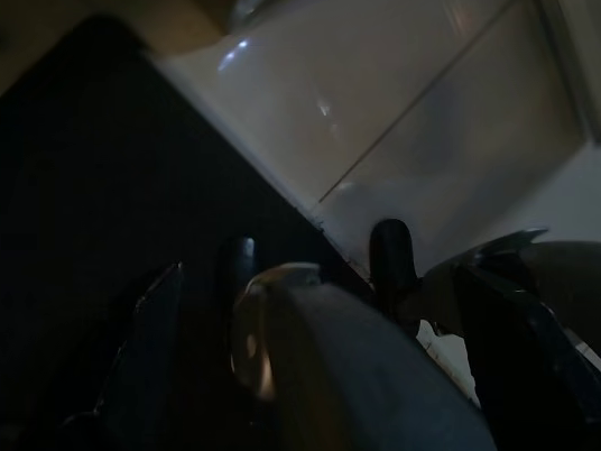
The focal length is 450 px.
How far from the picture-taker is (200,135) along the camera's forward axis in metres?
0.626

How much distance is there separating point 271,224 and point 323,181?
103mm

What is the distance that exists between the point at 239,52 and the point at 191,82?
0.082 meters

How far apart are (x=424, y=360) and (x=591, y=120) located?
82.3 centimetres

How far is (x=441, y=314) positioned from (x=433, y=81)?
1.298 ft

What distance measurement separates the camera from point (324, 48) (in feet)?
2.202

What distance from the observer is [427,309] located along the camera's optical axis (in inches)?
21.54

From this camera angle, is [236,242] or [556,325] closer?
[556,325]

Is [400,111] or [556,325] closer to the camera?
[556,325]

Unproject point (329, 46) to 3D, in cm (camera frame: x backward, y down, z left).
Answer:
(-67.3, -26.5, -4.2)

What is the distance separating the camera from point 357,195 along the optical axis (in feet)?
2.276

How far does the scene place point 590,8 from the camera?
67.7 centimetres

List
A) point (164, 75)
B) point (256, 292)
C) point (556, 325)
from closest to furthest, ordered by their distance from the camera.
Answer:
point (556, 325)
point (256, 292)
point (164, 75)

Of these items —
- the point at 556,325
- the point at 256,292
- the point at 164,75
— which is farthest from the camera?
the point at 164,75

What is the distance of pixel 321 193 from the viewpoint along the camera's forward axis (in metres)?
0.673

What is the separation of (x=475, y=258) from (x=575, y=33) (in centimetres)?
53.5

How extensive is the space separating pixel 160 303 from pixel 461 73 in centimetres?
74.8

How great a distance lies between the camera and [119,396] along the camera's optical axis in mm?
73

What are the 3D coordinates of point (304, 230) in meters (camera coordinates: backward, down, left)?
(-0.665, 0.008, -0.005)

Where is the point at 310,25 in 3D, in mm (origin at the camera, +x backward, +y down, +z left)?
(-665, -294, -13)

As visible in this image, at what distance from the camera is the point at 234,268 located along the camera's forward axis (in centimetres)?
58.3

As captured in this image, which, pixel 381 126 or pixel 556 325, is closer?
pixel 556 325

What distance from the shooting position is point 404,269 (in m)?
0.648
